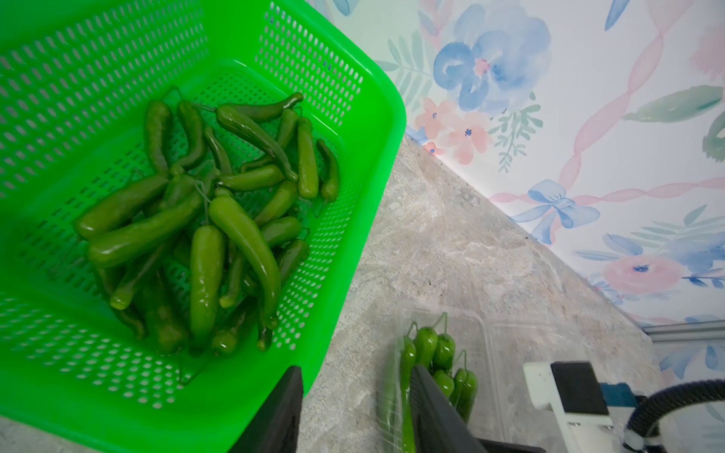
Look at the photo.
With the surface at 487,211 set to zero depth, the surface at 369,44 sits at -3.4 inches.
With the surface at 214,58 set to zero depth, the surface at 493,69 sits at 2.7 inches.
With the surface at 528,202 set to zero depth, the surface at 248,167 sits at -9.6 inches.
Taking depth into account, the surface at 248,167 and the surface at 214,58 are 5.8 inches apart.
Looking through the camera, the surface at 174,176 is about 8.2 inches away.
